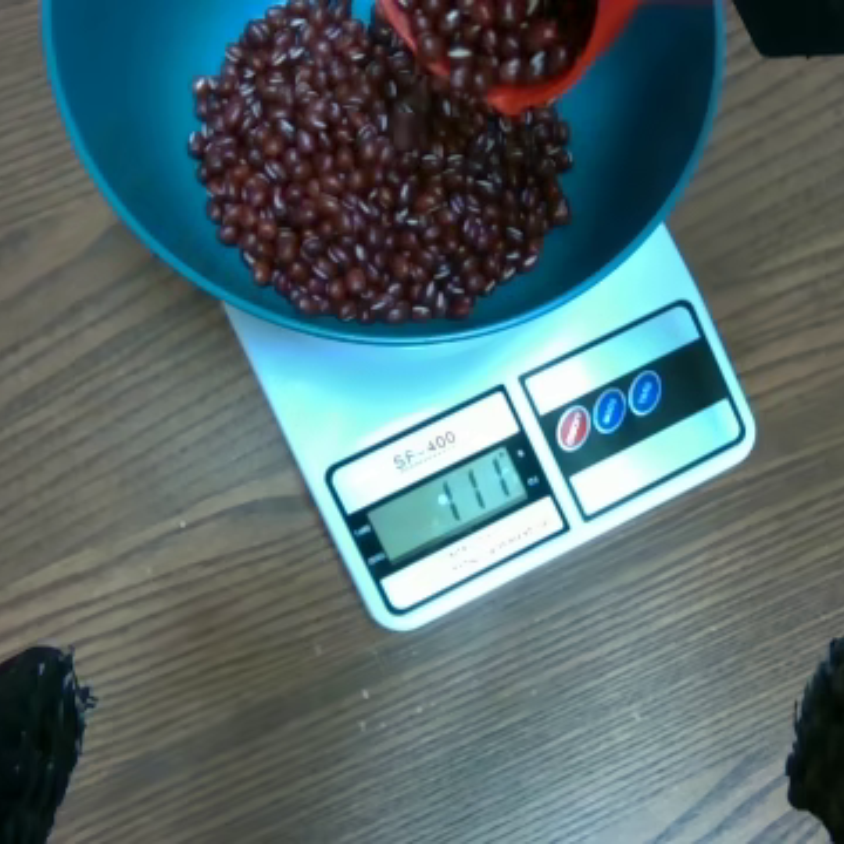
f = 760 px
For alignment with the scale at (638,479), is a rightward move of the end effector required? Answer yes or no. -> Yes
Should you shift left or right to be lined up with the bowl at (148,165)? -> left
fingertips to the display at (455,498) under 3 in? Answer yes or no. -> No
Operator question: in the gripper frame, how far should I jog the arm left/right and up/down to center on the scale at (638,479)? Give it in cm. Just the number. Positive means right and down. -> (6.6, 6.3)
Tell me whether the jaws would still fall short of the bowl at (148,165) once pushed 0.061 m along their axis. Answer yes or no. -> Yes
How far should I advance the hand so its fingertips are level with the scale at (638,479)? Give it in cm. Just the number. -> 16.2
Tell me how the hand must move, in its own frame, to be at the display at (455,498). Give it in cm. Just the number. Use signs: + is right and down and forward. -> (0.2, 6.4, 15.1)
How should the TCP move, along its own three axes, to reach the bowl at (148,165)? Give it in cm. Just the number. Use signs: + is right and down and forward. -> (-8.5, -4.4, 15.2)
